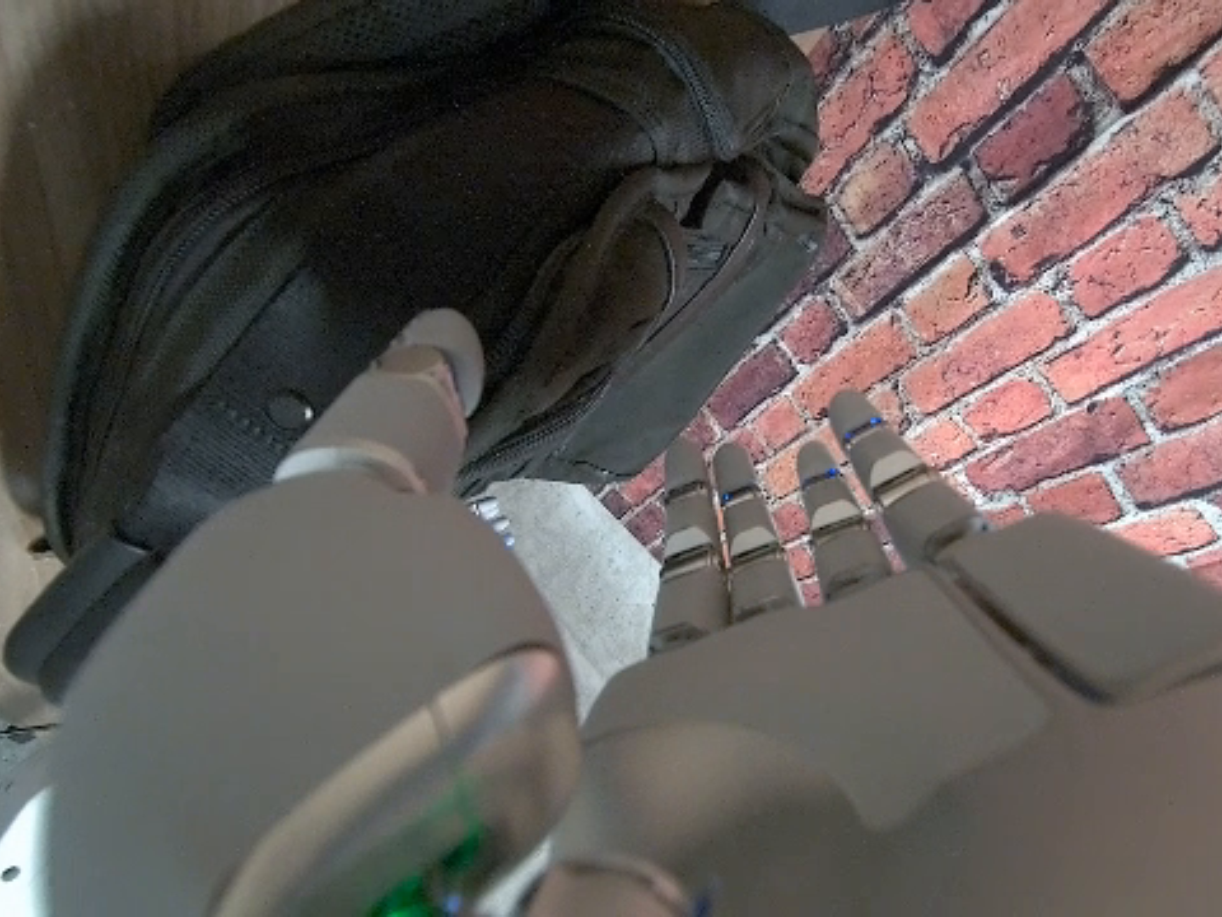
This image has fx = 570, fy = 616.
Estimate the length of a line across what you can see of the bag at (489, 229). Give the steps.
Physical span ≈ 37.3 cm
Edge pixels: (57, 395), (813, 105)
Span in pixels = √((813 − 57)² + (395 − 105)²) = 810 px
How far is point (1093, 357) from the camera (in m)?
0.581
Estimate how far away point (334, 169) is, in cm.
17.6
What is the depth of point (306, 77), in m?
0.178
